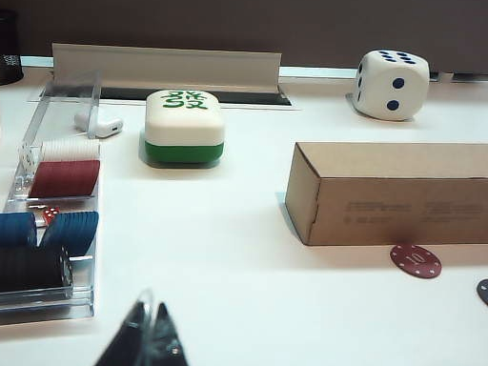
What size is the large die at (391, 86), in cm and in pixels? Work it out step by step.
Actual span ~ 10.3 cm
Edge pixels: (385, 119), (398, 51)
Span in pixels = sqrt((398 - 385)**2 + (119 - 51)**2) = 69 px
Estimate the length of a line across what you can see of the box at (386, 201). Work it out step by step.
Actual span ~ 8.8 cm
Edge pixels: (386, 143), (386, 243)
Span in pixels = 243 - 143 = 100 px
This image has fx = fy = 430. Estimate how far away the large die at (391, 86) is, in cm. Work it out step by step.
Distance = focal length * actual span / span in pixels = 430 * 10.3 / 69 = 64.2 cm
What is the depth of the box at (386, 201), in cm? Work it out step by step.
Distance = focal length * actual span / span in pixels = 430 * 8.8 / 100 = 37.8 cm
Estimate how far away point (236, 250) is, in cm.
35.8
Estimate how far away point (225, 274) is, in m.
0.333
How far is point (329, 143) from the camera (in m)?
0.394
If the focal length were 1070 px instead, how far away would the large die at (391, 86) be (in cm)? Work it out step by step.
Distance = focal length * actual span / span in pixels = 1070 * 10.3 / 69 = 159.7 cm
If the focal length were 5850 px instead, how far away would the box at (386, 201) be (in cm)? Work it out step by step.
Distance = focal length * actual span / span in pixels = 5850 * 8.8 / 100 = 514.8 cm
